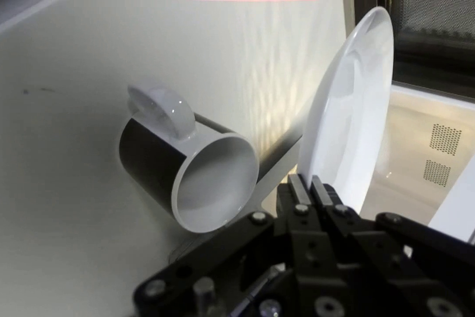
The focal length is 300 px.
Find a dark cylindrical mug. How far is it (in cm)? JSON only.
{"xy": [212, 153], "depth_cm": 27.2}
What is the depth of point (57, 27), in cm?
21.6
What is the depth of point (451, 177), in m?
0.530
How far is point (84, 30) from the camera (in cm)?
22.7
